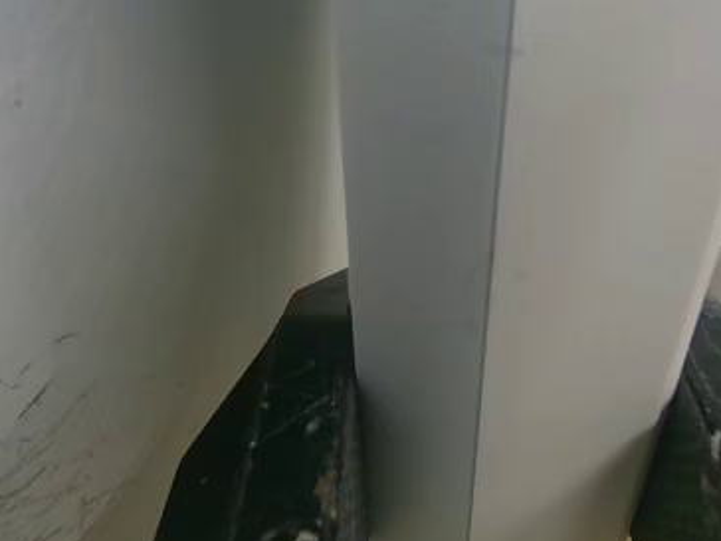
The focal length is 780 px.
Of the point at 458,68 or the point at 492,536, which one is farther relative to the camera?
the point at 492,536

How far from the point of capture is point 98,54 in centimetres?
7.5

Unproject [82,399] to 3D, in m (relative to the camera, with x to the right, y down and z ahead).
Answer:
(-0.031, 0.014, 0.090)

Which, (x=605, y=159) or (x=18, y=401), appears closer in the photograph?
(x=605, y=159)

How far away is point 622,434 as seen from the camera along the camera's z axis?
0.068 m

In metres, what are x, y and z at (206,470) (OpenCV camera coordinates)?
(-0.012, 0.016, 0.064)

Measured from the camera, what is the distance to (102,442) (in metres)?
0.095

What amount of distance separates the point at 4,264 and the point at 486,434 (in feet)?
0.154

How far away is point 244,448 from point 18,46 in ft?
0.130

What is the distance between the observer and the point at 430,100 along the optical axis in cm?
5.4

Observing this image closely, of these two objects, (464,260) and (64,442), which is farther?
(64,442)

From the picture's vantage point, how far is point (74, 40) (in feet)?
0.238

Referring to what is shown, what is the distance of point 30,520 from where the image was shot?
0.090 metres

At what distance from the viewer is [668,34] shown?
51 mm

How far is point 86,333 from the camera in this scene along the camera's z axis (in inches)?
3.40

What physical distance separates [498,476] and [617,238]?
0.026 meters

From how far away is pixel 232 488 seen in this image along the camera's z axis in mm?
63

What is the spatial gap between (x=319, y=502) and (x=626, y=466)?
2.9 centimetres

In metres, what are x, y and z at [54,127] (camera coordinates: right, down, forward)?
(-0.029, -0.013, 0.074)

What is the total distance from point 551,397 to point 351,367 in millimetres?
18
